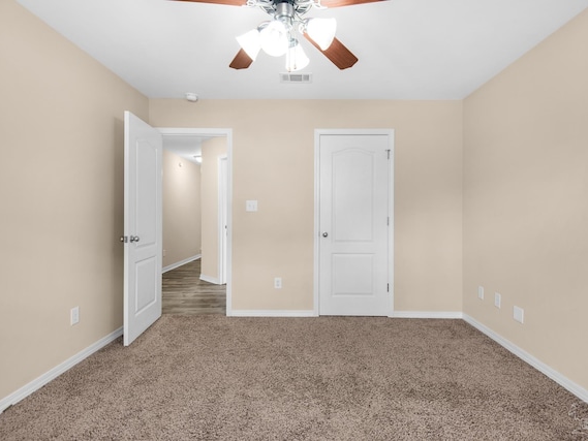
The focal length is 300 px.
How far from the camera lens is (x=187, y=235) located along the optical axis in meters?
7.13

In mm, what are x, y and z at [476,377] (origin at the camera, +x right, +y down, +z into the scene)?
(1285, 1101, 2025)

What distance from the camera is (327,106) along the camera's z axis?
10.6 ft

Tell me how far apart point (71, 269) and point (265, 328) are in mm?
1691

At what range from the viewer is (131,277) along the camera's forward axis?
2.63 m

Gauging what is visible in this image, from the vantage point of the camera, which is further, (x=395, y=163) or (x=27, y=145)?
(x=395, y=163)

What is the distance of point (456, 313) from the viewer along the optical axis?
3191 millimetres

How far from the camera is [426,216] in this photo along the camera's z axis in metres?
3.20

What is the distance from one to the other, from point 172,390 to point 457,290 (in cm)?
291

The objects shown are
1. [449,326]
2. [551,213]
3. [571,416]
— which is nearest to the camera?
[571,416]

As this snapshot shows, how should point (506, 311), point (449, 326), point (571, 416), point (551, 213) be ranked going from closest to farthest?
1. point (571, 416)
2. point (551, 213)
3. point (506, 311)
4. point (449, 326)

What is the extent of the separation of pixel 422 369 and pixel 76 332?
8.59 feet

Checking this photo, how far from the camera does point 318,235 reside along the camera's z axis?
3.27 metres

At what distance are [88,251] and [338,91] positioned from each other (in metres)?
2.69

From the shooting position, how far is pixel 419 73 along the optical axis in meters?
2.62

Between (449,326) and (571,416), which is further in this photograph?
(449,326)

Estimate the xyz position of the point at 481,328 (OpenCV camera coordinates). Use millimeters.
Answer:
(1832, 1060, 2823)

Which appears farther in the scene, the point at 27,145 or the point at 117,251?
the point at 117,251

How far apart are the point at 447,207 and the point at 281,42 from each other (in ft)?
8.53

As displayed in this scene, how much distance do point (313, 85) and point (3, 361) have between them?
121 inches

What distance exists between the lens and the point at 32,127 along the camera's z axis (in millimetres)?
1943

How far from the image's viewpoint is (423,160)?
3.20 metres

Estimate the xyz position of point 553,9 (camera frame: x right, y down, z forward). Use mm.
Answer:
(1609, -1306, 1773)
